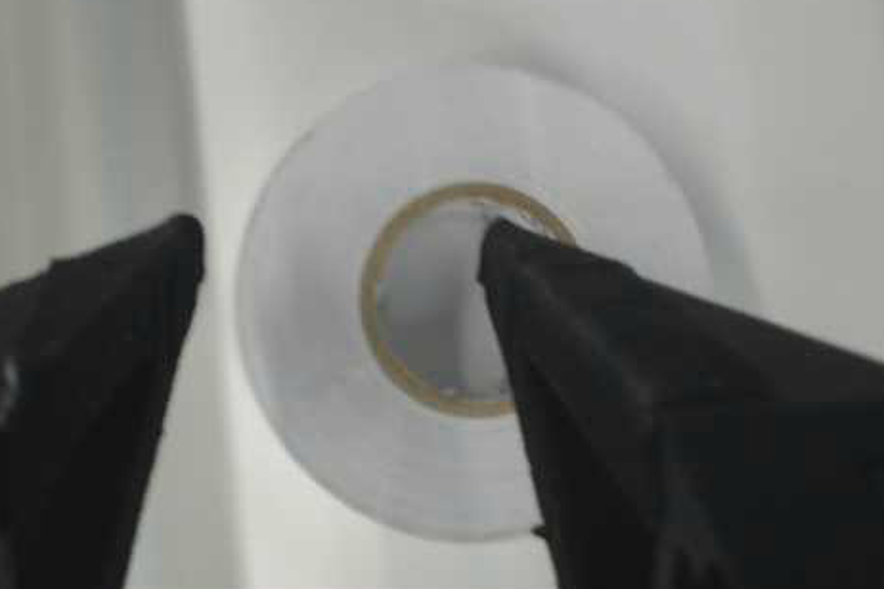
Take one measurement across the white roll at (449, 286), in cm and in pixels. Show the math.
True size ≈ 7.4 cm
Edges: (313, 475), (587, 97)
Size in pixels = √((587 − 313)² + (475 − 97)²) = 467 px
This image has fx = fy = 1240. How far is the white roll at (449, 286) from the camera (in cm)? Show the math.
Distance = focal length × true size ÷ size in pixels = 1240 × 7.4 ÷ 467 = 19.6 cm
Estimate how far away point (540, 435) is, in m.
0.131
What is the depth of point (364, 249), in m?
0.195
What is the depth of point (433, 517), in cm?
19.1
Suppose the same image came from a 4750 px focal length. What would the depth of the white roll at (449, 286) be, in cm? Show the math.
Distance = focal length × true size ÷ size in pixels = 4750 × 7.4 ÷ 467 = 75.3 cm
